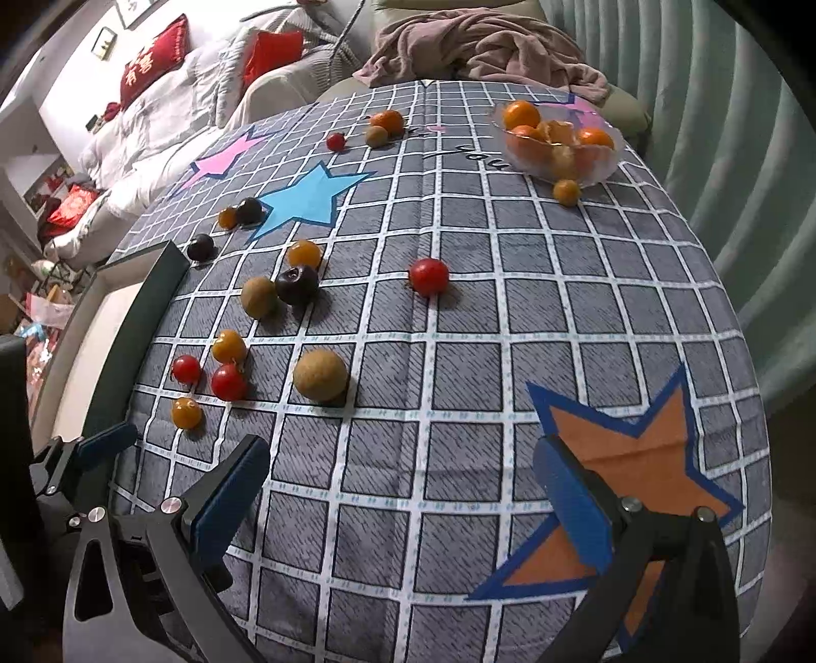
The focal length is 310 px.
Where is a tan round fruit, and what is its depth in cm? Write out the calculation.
Position in the image: (321, 376)
Edges: (300, 359), (342, 392)
Apparent size = √((342 − 300)² + (392 − 359)²) = 53 px
Real size ≈ 2.6 cm
Distance = focal length × real size ÷ apparent size = 310 × 2.6 ÷ 53 = 15.2 cm
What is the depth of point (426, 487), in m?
0.128
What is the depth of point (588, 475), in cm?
7.6
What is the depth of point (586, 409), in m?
0.132
